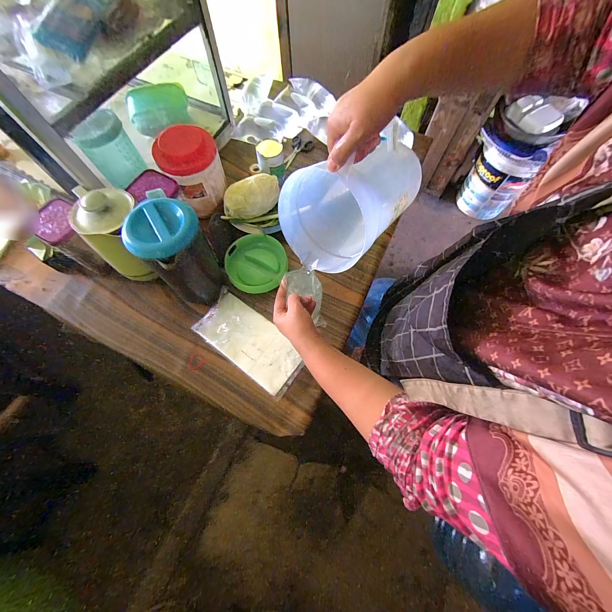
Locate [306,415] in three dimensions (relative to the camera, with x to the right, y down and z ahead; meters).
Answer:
(0.000, 0.225, 0.529)

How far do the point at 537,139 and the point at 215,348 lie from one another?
61.55 inches

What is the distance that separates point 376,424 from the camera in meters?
0.316

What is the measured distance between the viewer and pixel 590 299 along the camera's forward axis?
5.91 inches

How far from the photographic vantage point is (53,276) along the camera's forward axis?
2.178 ft

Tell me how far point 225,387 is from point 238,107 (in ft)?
3.096

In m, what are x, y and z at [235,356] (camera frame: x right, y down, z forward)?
(-0.160, 0.114, 0.585)

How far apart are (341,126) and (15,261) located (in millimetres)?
916

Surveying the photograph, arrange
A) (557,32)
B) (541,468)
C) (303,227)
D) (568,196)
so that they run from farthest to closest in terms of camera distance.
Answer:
(303,227) > (557,32) > (568,196) > (541,468)

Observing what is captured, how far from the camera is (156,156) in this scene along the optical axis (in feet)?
1.959

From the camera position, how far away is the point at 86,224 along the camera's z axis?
1.589 ft

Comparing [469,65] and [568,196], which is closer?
[568,196]

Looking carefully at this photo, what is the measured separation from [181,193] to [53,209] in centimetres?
25.8

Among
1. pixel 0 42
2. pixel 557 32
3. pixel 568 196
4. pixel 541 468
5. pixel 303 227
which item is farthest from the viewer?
pixel 0 42

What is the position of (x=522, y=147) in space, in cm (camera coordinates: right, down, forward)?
(97.0, -71.0, 115.4)

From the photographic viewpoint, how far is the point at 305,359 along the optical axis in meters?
0.381

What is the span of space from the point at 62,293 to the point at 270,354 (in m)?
0.552

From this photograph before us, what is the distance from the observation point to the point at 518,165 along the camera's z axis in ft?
3.954

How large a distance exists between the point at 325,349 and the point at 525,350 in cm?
24.2

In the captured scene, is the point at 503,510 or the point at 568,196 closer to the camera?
the point at 503,510

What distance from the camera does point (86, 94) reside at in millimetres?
496

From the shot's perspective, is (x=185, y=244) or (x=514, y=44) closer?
(x=514, y=44)

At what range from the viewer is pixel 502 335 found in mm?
189
